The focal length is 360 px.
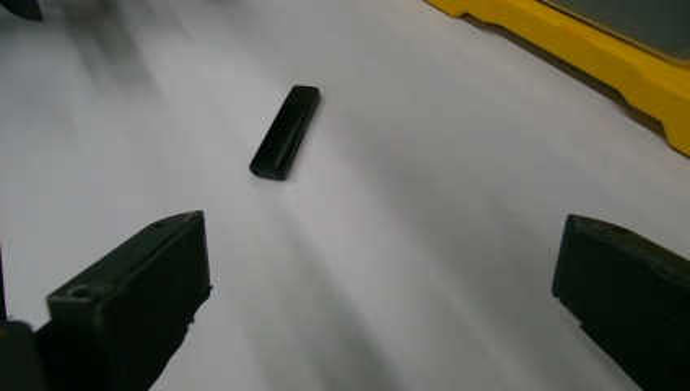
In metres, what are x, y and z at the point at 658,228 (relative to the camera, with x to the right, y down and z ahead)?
(0.127, 0.014, 0.142)

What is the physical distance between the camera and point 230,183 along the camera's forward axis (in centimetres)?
17.8

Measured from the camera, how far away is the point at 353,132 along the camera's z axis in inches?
7.38

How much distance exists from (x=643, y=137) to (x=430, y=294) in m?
0.131

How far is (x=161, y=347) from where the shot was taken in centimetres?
6.7

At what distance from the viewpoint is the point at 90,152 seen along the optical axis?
20.2 centimetres

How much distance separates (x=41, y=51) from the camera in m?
0.266

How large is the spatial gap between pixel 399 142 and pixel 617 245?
0.118 meters

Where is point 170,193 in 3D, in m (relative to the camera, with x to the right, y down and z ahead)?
(-0.088, -0.001, 0.179)

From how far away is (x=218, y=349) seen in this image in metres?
0.134

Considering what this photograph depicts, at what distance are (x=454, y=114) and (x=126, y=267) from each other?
168 millimetres

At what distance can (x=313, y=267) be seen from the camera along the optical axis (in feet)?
0.485

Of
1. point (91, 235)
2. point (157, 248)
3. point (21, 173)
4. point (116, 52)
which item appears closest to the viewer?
point (157, 248)

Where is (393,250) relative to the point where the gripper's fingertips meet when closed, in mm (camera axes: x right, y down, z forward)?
(12, 16, 36)

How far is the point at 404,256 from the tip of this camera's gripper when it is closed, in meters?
0.042

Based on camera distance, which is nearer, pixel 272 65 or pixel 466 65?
pixel 466 65

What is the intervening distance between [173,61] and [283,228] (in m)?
0.164

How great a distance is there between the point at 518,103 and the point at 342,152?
0.097m

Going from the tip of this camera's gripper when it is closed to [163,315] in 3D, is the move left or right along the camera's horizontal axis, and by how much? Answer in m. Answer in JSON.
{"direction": "left", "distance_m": 0.044}

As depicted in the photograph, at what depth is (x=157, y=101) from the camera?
221mm

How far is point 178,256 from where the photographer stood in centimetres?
7.2

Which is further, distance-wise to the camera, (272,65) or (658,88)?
(272,65)

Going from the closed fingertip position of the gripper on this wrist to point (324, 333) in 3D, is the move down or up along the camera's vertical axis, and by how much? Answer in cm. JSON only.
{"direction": "down", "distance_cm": 4.5}

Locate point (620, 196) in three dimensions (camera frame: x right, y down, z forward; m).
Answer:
(0.119, 0.000, 0.151)

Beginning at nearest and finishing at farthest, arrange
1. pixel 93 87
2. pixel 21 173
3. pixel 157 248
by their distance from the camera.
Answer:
pixel 157 248
pixel 21 173
pixel 93 87

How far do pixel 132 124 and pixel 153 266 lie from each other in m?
0.182

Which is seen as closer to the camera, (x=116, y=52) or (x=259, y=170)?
(x=259, y=170)
